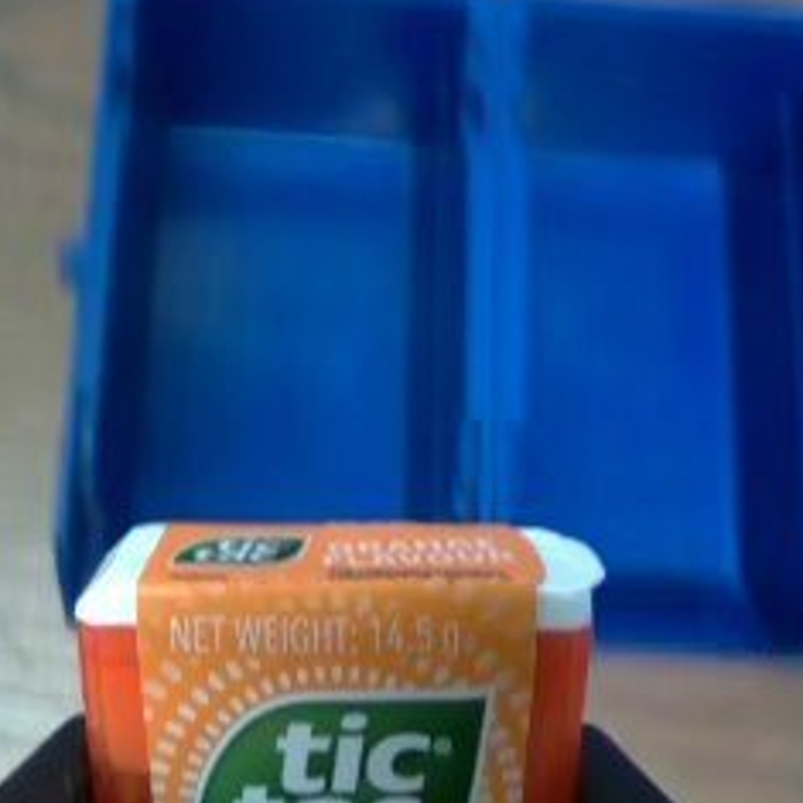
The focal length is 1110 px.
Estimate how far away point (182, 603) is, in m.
0.073
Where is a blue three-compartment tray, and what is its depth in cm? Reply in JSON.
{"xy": [678, 346], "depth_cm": 34.8}
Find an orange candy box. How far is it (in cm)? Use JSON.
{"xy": [336, 753], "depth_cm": 7.5}
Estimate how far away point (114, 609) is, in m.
0.074
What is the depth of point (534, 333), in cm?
34.6
